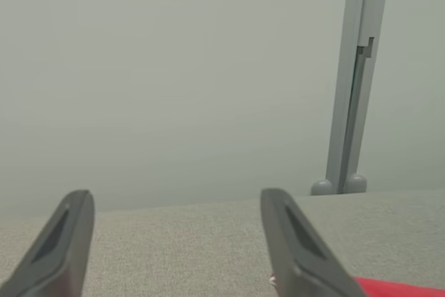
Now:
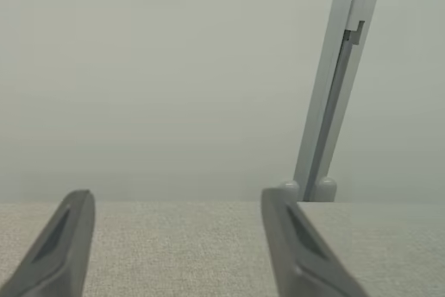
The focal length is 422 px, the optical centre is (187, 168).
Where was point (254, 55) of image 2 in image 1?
[280, 76]
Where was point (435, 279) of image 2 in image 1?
[425, 240]
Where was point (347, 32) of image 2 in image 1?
[359, 47]
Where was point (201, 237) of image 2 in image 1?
[245, 223]
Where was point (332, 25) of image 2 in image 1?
[345, 41]
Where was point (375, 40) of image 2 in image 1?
[387, 49]
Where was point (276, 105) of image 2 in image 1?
[303, 115]
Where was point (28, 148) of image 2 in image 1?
[100, 169]
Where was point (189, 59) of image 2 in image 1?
[225, 84]
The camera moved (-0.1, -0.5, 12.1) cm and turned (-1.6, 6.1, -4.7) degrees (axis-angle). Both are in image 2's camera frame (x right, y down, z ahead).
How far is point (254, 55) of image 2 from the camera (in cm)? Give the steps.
In image 1: (280, 76)
Lens distortion: small
With the camera's turn undone = (280, 76) rotated by (1.6, -6.1, 4.7) degrees = (242, 71)
Shift in y = 71 - 55 = 16 px
Pixels from centre = 71 - 168 = -97 px
Depth = (focal length * move down - pixels from centre * move ahead) / shift = (422 * (-0.5) - (-97) * 12.1) / 16 = (-211 - (-1173.7)) / 16 = 962.7 / 16 = 60.2 cm
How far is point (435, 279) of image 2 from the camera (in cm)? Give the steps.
In image 1: (425, 240)
Lens distortion: small
With the camera's turn undone = (425, 240) rotated by (1.6, -6.1, 4.7) degrees = (362, 241)
Shift in x = 362 - 435 = -73 px
Pixels from centre = 362 - 187 = 175 px
Depth = (focal length * move right - pixels from centre * move ahead) / shift = (422 * (-0.1) - 175 * 12.1) / (-73) = (-42.2 - 2117.5) / (-73) = -2159.7 / (-73) = 29.6 cm
